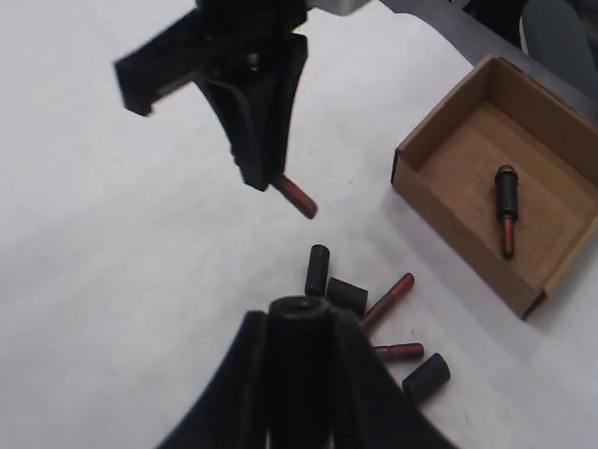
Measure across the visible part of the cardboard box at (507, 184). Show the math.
Physical size: about 13.5 cm
Edges: (449, 243), (577, 115)
Size in pixels = sqrt((577 - 449)^2 + (243 - 115)^2) = 181 px
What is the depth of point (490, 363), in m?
0.31
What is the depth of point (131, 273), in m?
0.35
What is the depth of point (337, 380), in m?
0.10
